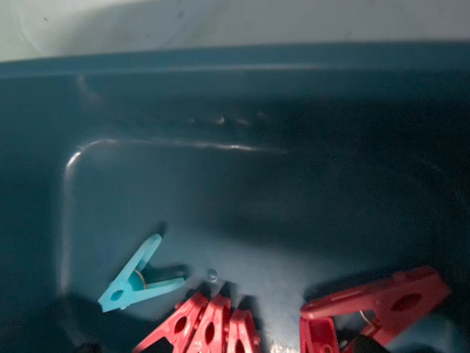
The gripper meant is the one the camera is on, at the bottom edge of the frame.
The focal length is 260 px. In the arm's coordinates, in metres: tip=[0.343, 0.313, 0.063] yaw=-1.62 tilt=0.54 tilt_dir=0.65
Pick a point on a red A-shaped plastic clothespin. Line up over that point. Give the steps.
Red A-shaped plastic clothespin: pixel (401, 298)
Where the gripper would land: (253, 300)
Gap right in the picture ≈ 0.064 m
Gap up in the picture ≈ 0.013 m
Picture right, in the arm's axes = (cos(yaw), sin(yaw)) = (cos(-1.62), sin(-1.62)) = (-0.049, -0.999)
Picture up, in the arm's axes = (-sin(yaw), cos(yaw)) = (0.999, -0.049)
Move = gap right × picture right + gap up × picture up = 0.064 × (-0.049, -0.999) + 0.013 × (0.999, -0.049) = (0.010, -0.065) m
Goal = tip + move = (0.343, 0.313) + (0.010, -0.065) = (0.353, 0.248) m
Length of the move = √(0.010² + (-0.065)²) = 0.066 m
Already lined up (within 0.02 m)? 0.066 ≥ 0.02, so no
